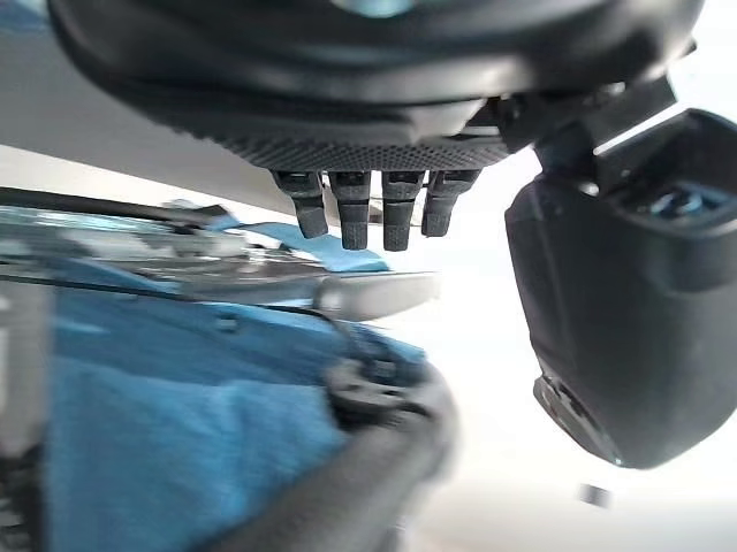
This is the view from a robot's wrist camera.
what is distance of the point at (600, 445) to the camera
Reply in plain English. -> Measured from the camera, the point at (600, 445) is 0.088 metres away.
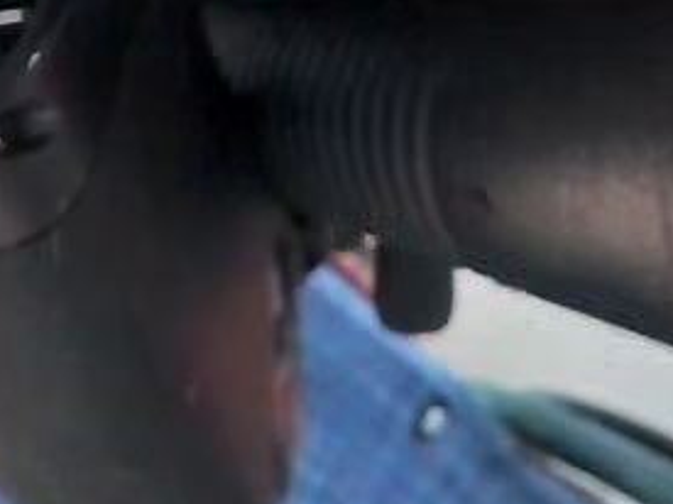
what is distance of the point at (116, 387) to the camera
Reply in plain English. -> Measured from the camera, the point at (116, 387) is 0.076 metres away.
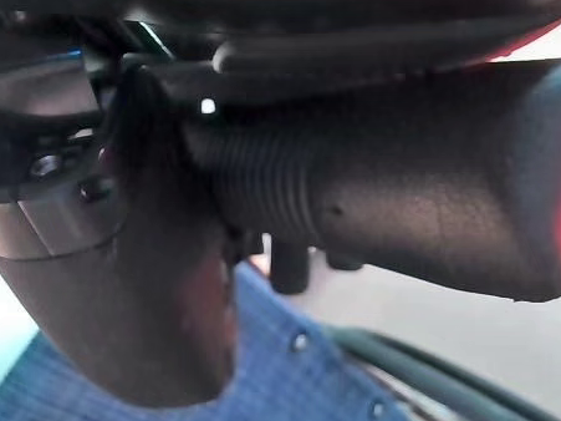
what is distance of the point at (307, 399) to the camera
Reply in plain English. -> Measured from the camera, the point at (307, 399) is 0.226 metres away.
